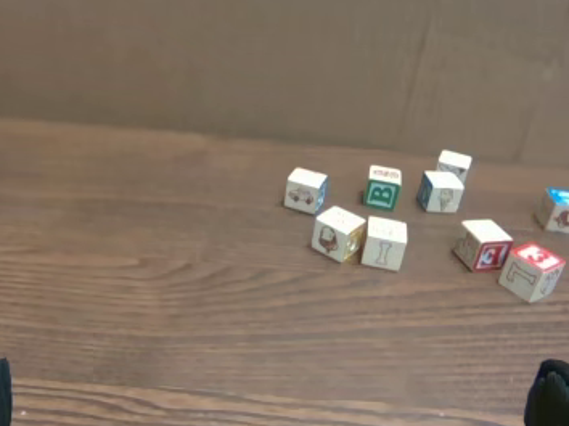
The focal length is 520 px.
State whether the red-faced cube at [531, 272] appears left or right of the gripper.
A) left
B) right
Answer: B) right
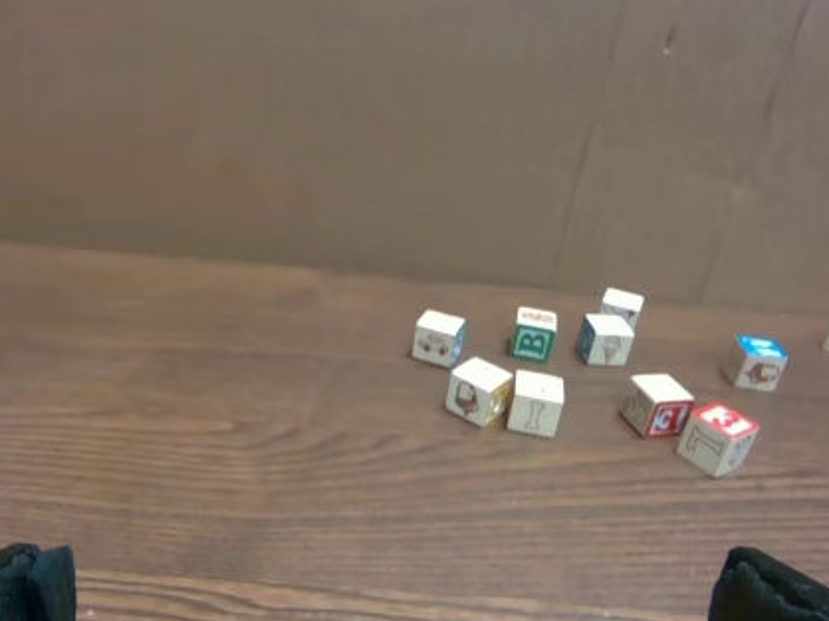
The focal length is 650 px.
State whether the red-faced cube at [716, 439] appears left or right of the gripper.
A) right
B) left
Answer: A) right
